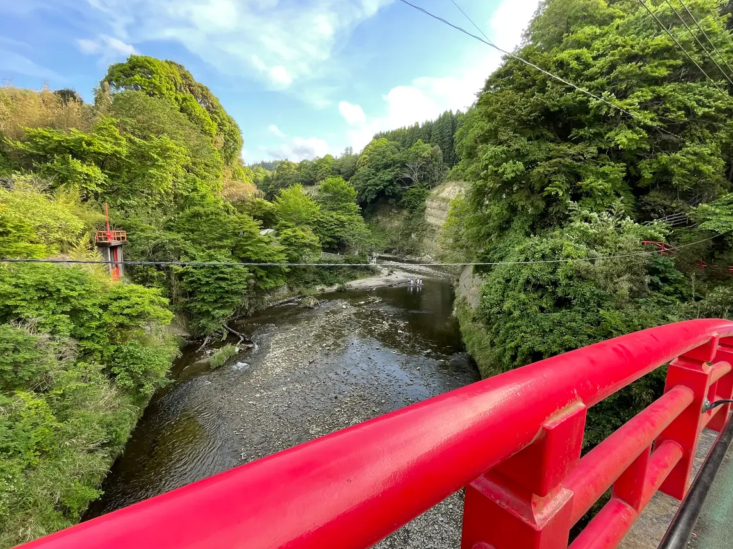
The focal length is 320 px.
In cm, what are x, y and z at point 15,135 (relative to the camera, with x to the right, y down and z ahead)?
(-1257, -498, 1169)

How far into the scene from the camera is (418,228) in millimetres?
35120

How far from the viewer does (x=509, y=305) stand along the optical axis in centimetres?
727

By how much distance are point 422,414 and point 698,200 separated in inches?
518

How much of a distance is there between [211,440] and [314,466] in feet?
26.6

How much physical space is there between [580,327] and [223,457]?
7.37m

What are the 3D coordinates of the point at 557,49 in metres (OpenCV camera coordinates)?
(6.07, -7.16, 10.25)

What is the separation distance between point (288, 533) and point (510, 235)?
1039 cm

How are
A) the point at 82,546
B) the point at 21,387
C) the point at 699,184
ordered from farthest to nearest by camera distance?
1. the point at 699,184
2. the point at 21,387
3. the point at 82,546

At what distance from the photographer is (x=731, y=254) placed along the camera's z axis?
6.74 metres

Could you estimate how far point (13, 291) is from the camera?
5.69 metres

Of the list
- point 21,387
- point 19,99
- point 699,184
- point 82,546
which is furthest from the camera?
point 19,99

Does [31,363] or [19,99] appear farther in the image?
[19,99]

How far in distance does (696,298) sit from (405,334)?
8.63 meters

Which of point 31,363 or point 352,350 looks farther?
point 352,350

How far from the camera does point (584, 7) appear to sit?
11.1m

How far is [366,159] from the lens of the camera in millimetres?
46270

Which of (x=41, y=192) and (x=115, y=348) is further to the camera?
(x=41, y=192)

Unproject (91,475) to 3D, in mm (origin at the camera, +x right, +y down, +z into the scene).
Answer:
(-4511, 3311, 5297)

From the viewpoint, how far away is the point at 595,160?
9204mm

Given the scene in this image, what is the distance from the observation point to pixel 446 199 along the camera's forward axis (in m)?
32.3

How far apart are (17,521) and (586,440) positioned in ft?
24.6

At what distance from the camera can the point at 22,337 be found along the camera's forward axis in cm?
508
